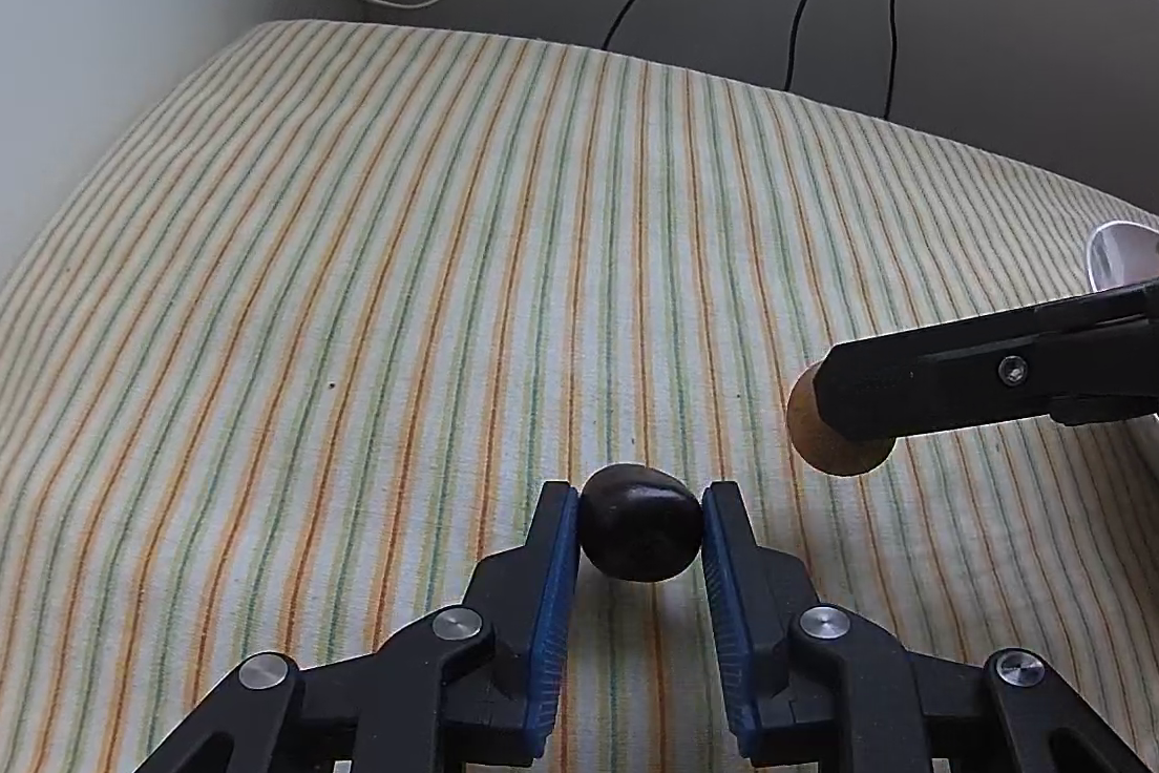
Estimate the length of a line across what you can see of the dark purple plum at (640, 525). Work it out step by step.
True size ~ 2.4 cm
Endpoints: (640, 464), (640, 582)
Size in pixels = 582 - 464 = 118 px
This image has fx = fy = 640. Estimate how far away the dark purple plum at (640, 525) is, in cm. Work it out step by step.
Depth = focal length * true size / size in pixels = 640 * 2.4 / 118 = 13.0 cm
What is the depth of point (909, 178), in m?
0.263
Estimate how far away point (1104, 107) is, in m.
0.431
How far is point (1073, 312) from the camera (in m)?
0.080
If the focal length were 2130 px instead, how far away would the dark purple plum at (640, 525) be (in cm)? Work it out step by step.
Depth = focal length * true size / size in pixels = 2130 * 2.4 / 118 = 43.3 cm
